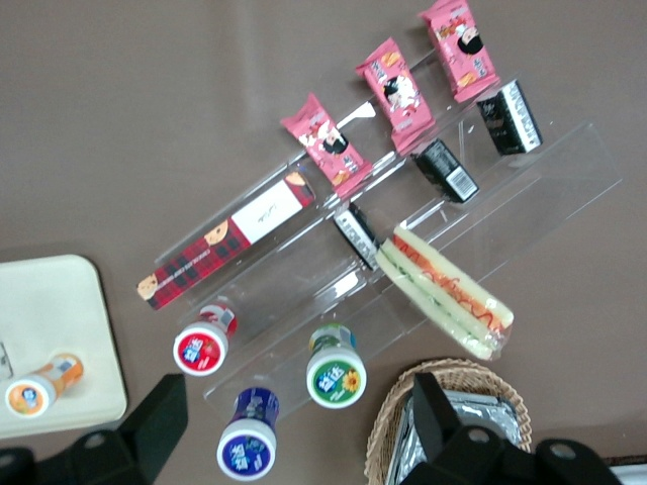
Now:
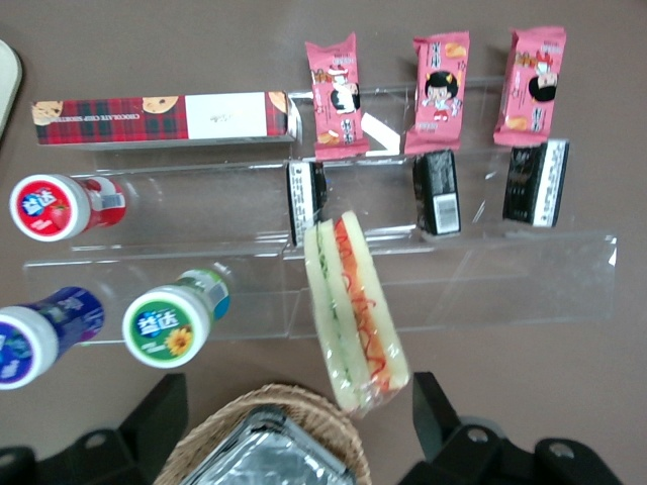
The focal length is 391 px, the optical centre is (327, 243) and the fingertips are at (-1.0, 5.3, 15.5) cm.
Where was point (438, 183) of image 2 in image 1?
[443, 167]
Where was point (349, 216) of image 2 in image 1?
[400, 230]
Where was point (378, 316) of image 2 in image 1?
[466, 286]
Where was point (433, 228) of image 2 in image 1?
[458, 198]
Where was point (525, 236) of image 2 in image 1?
[526, 161]
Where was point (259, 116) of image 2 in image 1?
[289, 198]
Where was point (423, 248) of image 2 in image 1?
[460, 217]
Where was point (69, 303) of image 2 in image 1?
[254, 402]
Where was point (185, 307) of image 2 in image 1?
[341, 358]
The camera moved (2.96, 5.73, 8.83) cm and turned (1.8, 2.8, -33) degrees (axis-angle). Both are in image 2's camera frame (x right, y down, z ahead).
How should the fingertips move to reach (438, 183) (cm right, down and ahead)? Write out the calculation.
Same point in image 1: (443, 167)
Lens distortion: small
Corrected for the turn = (443, 167) rotated by (-1.8, -2.8, 33) degrees = (442, 249)
Shift in y = 249 - 183 = 66 px
Pixels from centre = 249 - 243 = 6 px
Depth = (focal length * move down - pixels from centre * move ahead) / shift = (391 * 5.73 - 6 * 8.83) / 66 = (2240.43 - 52.98) / 66 = 2187.45 / 66 = 33.1 cm
Right of the camera = (x - centre x) * depth / focal length = (438 - 327) * 33.1 / 391 = 9.4 cm
Down from the camera = (y - centre y) * depth / focal length = (183 - 243) * 33.1 / 391 = -5.1 cm
From the fingertips = (right, down, depth) - fingertips = (9.4, -5.1, 33.1) - (-1.0, 5.3, 15.5) = (10.4, -10.4, 17.6) cm
Between the fingers? no
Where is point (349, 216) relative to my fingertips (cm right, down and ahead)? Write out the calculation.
Same point in image 1: (400, 230)
Lens distortion: small
Corrected for the turn = (400, 230) rotated by (-1.8, -2.8, 33) degrees = (373, 278)
Shift in y = 278 - 216 = 62 px
Pixels from centre = 278 - 243 = 35 px
Depth = (focal length * move down - pixels from centre * move ahead) / shift = (391 * 5.73 - 35 * 8.83) / 62 = (2240.43 - 309.05) / 62 = 1931.38 / 62 = 31.2 cm
Right of the camera = (x - centre x) * depth / focal length = (349 - 327) * 31.2 / 391 = 1.8 cm
Down from the camera = (y - centre y) * depth / focal length = (216 - 243) * 31.2 / 391 = -2.2 cm
From the fingertips = (right, down, depth) - fingertips = (1.8, -2.2, 31.2) - (-1.0, 5.3, 15.5) = (2.8, -7.5, 15.7) cm
Between the fingers? no
